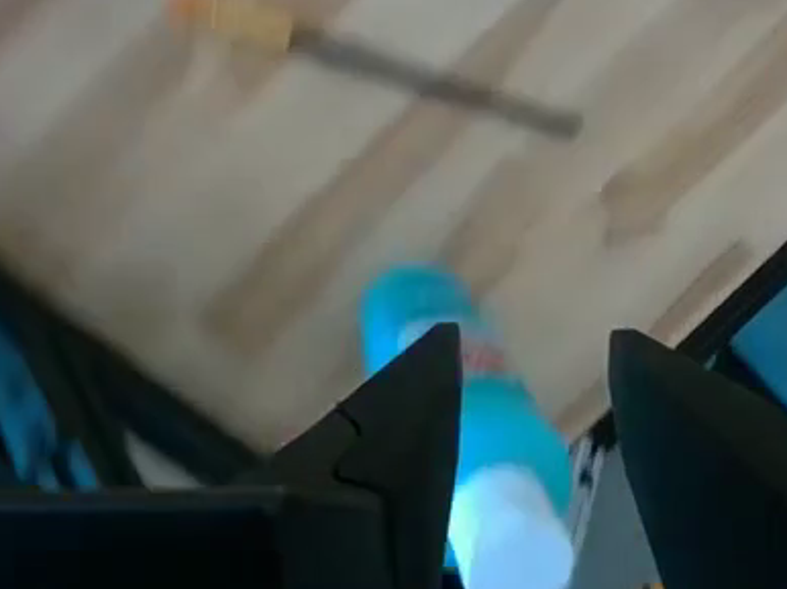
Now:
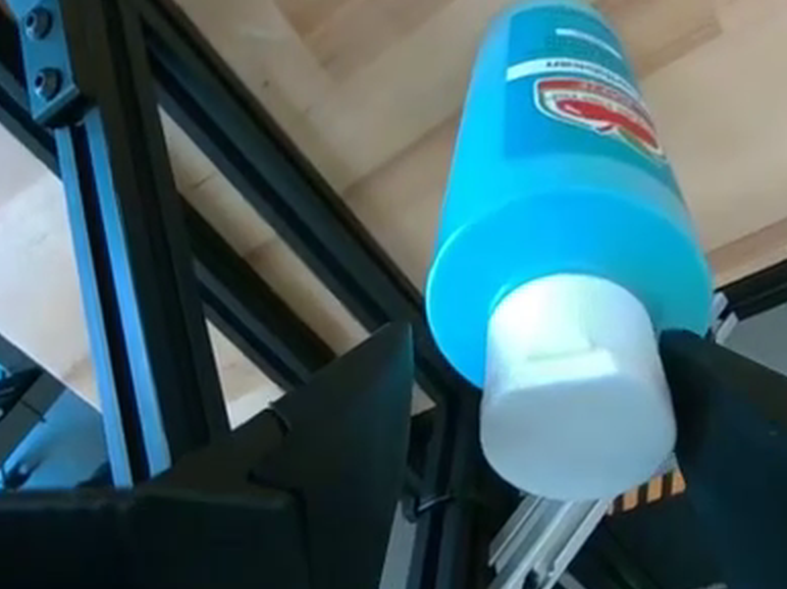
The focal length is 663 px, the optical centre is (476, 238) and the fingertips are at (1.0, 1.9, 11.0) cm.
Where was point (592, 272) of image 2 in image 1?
[502, 460]
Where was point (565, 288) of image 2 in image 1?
[484, 476]
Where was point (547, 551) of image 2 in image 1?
out of view
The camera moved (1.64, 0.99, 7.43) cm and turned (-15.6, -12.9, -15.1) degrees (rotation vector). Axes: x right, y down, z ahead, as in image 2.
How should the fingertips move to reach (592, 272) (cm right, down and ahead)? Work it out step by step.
Match in image 1: (502, 460)
Lens distortion: small, but the point shifts too little to triangulate reliably
Depth ≈ 10.4 cm
Right of the camera = (x − centre x) × depth / focal length = (592 − 476) × 10.4 / 663 = 1.8 cm
Down from the camera = (y − centre y) × depth / focal length = (272 − 238) × 10.4 / 663 = 0.5 cm
From the fingertips = (right, down, depth) − fingertips = (1.8, 0.5, 10.4) − (1.0, 1.9, 11.0) = (0.8, -1.4, -0.6) cm
Is that point where the fingertips would close? maybe
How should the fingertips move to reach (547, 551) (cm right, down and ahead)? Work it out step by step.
Match in image 1: out of view, so can't triangulate
Depth ≈ 23.8 cm
Right of the camera = (x − centre x) × depth / focal length = (547 − 476) × 23.8 / 663 = 2.5 cm
Down from the camera = (y − centre y) × depth / focal length = (551 − 238) × 23.8 / 663 = 11.2 cm
From the fingertips = (right, down, depth) − fingertips = (2.5, 11.2, 23.8) − (1.0, 1.9, 11.0) = (1.5, 9.3, 12.8) cm
Is that point where the fingertips would close? no
